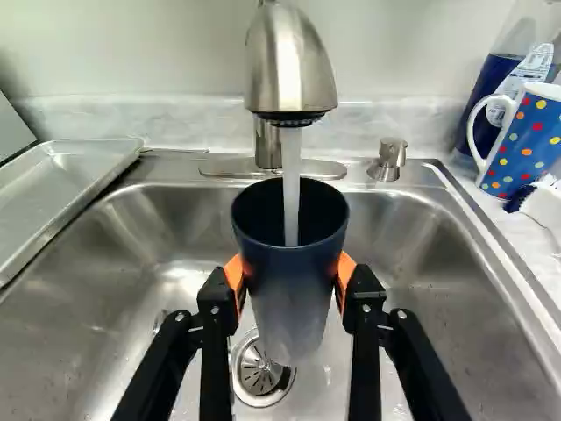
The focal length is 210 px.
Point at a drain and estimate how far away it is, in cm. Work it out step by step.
Position in the image: (261, 381)
Endpoints: (233, 349), (281, 398)
Apparent size = √((281 - 233)² + (398 - 349)²) = 69 px
True size ≈ 10.9 cm
Distance from the camera = focal length × true size / apparent size = 210 × 10.9 / 69 = 33.2 cm
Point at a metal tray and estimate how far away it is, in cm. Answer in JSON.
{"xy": [47, 184], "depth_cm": 36.2}
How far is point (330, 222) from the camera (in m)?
0.147
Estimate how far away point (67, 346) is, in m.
0.272
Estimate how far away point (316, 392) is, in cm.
32.5
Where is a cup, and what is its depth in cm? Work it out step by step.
Position in the image: (527, 148)
Endpoints: (513, 100), (513, 192)
Apparent size = 192 - 100 = 92 px
True size ≈ 12.4 cm
Distance from the camera = focal length × true size / apparent size = 210 × 12.4 / 92 = 28.3 cm
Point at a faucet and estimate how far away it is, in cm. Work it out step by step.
Position in the image: (291, 92)
Endpoints: (246, 88), (331, 72)
Apparent size = √((331 - 246)² + (88 - 72)²) = 86 px
True size ≈ 4.5 cm
Distance from the camera = focal length × true size / apparent size = 210 × 4.5 / 86 = 11.0 cm
